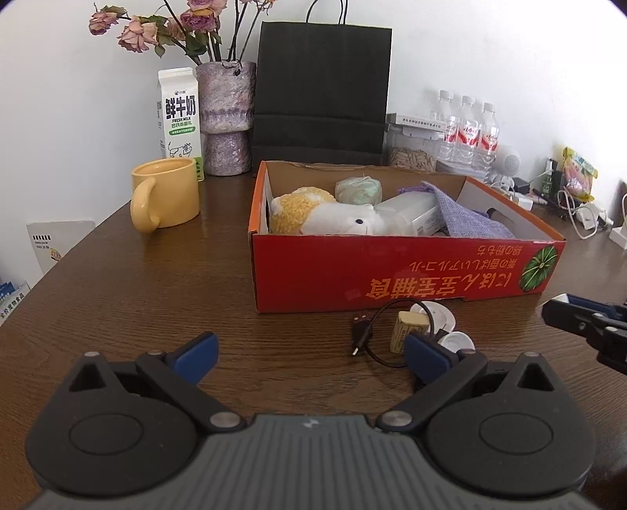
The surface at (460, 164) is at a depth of 57.0 centimeters.
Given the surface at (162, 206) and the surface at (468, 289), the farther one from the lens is the surface at (162, 206).
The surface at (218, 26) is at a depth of 36.9 centimeters.
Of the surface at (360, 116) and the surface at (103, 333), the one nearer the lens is the surface at (103, 333).
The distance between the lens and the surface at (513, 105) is 55.1 centimeters.
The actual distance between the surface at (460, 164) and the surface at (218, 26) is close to 56.8 centimeters.
